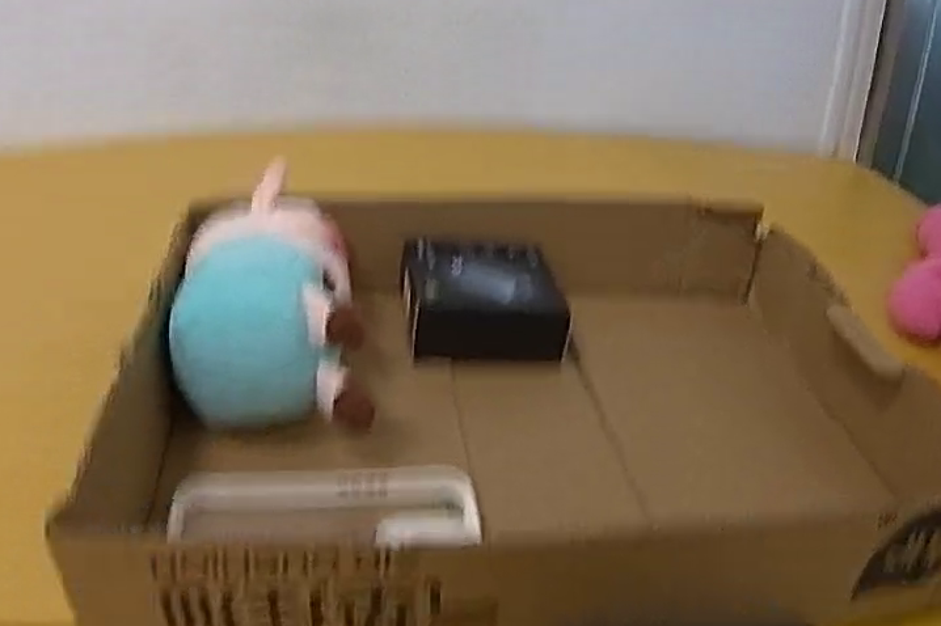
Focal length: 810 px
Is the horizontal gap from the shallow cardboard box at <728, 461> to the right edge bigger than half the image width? no
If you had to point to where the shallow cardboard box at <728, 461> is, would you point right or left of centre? right
